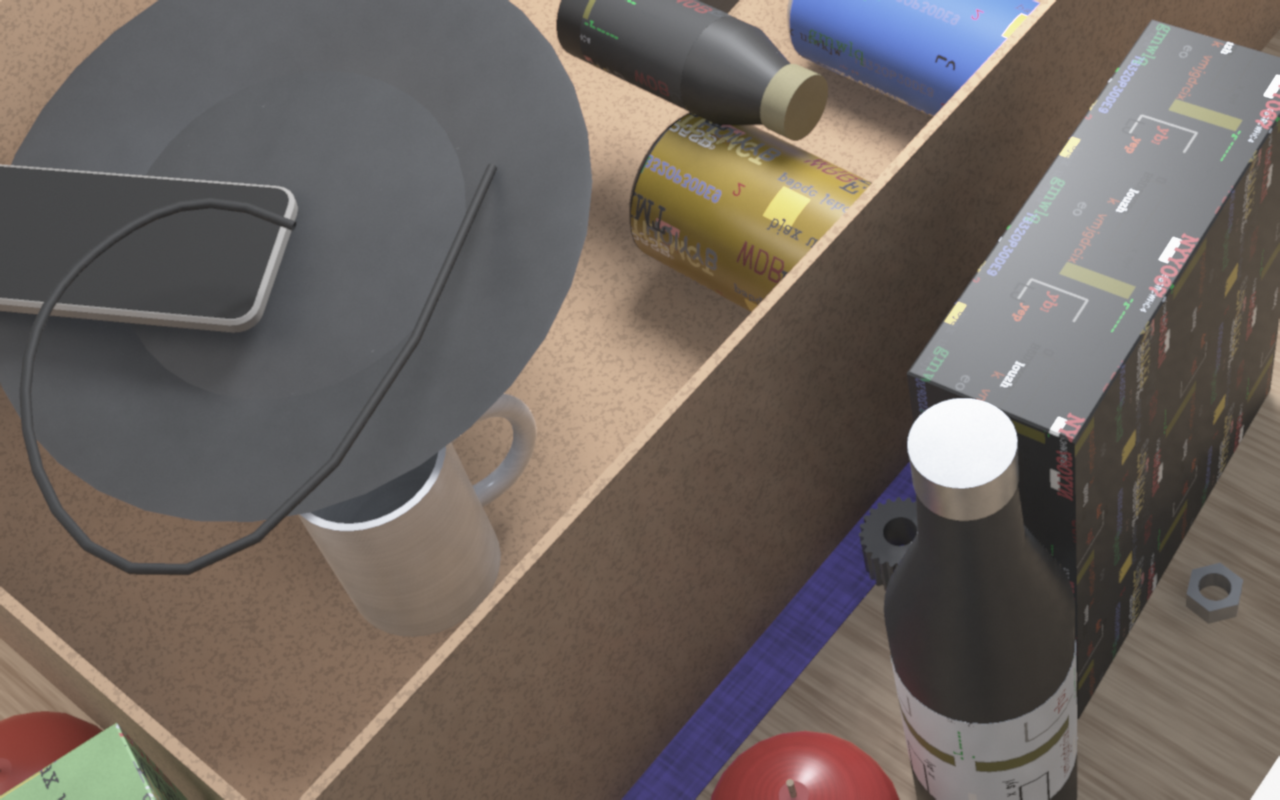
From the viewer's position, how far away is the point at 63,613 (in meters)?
0.837

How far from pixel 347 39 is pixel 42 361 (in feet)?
0.624

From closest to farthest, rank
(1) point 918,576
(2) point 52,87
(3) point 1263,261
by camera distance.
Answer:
(1) point 918,576 → (3) point 1263,261 → (2) point 52,87

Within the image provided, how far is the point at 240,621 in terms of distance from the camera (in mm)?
816

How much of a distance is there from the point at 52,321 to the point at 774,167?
1.028 feet

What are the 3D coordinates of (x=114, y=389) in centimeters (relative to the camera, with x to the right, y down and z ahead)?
(-21.7, -0.4, 78.0)

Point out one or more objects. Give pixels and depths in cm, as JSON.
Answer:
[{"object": "bottle", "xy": [980, 623], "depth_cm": 56.8}, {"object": "plate", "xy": [355, 261], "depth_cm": 78.6}]

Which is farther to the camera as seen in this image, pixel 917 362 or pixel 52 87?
pixel 52 87

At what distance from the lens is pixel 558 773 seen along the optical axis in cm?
68.4

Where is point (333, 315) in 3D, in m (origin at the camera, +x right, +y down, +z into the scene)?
(-0.126, -0.035, 0.778)

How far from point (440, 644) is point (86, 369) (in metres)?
0.187

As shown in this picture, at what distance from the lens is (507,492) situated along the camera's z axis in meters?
0.829

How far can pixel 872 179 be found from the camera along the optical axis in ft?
2.931

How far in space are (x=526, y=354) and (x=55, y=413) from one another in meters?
0.201

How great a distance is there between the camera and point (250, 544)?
2.162ft

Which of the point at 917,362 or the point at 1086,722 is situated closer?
the point at 917,362

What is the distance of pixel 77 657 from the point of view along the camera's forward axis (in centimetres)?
61.7

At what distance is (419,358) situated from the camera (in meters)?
0.757
